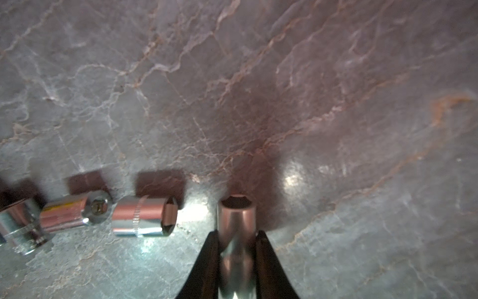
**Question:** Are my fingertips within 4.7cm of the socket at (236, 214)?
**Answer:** yes

